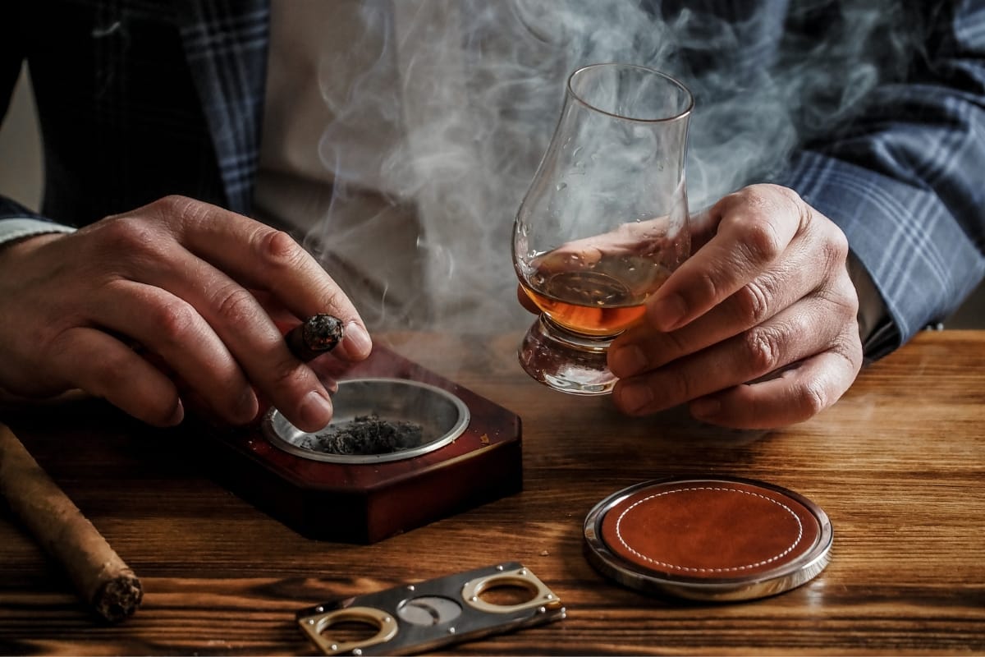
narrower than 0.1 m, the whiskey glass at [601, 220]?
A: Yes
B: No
A

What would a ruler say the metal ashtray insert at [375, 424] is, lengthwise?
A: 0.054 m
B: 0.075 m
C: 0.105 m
B

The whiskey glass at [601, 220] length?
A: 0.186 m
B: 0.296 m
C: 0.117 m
C

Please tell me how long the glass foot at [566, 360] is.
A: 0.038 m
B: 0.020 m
A

